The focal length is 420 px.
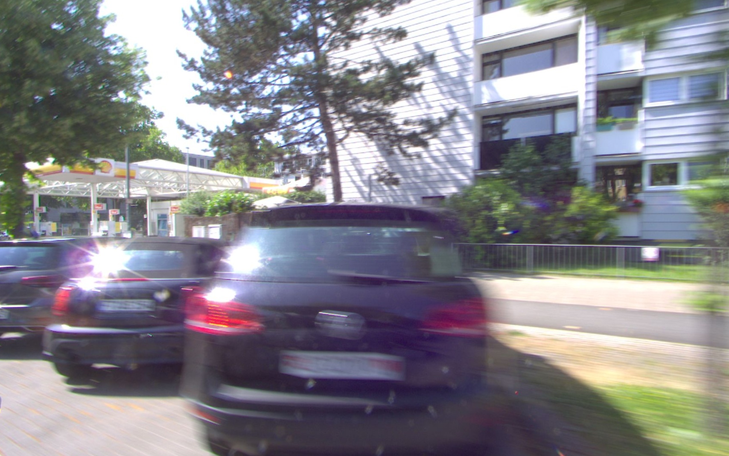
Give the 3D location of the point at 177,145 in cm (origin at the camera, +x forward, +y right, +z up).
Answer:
(6752, -2981, 1253)

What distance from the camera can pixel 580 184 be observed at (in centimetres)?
1370

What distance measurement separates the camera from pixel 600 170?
14.8m

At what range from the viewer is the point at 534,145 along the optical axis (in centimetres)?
1500

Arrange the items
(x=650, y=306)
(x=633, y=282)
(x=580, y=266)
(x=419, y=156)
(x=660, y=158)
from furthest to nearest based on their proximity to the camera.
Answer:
(x=419, y=156) > (x=660, y=158) > (x=580, y=266) > (x=633, y=282) > (x=650, y=306)

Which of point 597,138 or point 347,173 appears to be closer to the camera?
point 597,138

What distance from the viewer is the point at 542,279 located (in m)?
10.5

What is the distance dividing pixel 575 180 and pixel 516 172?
439cm

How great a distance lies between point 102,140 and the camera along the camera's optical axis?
8.85 meters

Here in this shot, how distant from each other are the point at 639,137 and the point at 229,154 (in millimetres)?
13434

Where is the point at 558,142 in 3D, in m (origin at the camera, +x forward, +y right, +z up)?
(14.63, 6.83, 2.89)

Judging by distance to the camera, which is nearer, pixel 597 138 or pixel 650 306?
pixel 650 306

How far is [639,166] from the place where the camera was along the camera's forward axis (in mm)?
14668

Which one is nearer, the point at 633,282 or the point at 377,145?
the point at 633,282

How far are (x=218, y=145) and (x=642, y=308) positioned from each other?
12.8 metres

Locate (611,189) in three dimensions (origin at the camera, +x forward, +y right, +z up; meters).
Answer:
(17.16, 10.23, 1.51)

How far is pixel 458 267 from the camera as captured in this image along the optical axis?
7.86 feet

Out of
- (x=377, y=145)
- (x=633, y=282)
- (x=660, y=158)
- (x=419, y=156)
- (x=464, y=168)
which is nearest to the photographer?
(x=633, y=282)

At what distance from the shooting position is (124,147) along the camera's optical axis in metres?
9.11

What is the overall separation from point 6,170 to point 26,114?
2.40 m

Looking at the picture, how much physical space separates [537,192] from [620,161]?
313 centimetres

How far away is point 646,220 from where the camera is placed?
13.5 metres

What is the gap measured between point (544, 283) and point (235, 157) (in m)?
9.97
